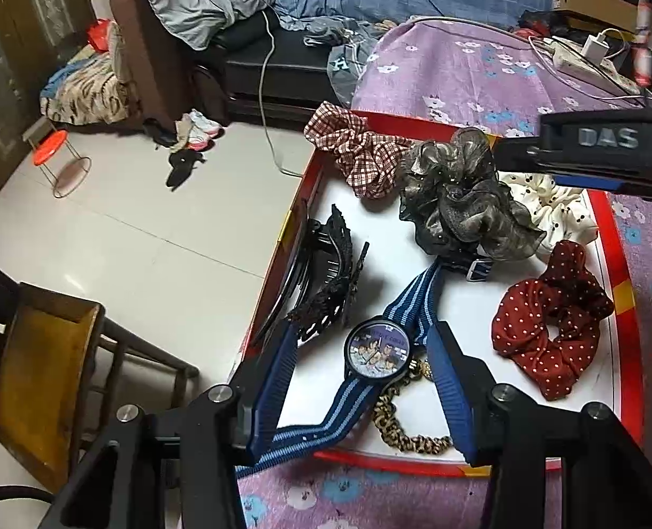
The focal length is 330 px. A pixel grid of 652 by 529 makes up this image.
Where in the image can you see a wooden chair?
(40, 368)

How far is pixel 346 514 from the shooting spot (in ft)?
0.498

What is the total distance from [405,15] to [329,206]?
4.762 feet

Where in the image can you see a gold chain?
(404, 427)

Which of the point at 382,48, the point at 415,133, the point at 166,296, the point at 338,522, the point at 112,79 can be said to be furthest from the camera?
the point at 112,79

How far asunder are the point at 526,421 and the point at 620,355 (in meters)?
0.203

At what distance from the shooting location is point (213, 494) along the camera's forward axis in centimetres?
5.0

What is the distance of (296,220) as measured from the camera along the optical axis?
21.9 centimetres

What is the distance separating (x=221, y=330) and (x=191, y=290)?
0.197m

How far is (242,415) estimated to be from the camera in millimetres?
76

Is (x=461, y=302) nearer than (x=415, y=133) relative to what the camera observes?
Yes

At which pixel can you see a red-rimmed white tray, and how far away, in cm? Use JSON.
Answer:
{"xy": [626, 315], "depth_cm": 17.0}

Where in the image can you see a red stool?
[53,155]

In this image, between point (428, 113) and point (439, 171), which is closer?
point (439, 171)

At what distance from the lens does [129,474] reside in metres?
0.052

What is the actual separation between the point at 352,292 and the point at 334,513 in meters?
0.138

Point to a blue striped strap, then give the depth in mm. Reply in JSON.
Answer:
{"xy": [337, 414], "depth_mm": 166}

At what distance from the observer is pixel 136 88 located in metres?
1.287

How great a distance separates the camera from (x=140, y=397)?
0.910 metres

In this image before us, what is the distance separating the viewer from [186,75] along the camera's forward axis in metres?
1.331

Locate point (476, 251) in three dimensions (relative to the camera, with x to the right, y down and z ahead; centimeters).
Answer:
(9.4, -0.7, 19.0)

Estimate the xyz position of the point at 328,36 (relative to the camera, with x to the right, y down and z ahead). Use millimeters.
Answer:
(-16, -878, 1051)
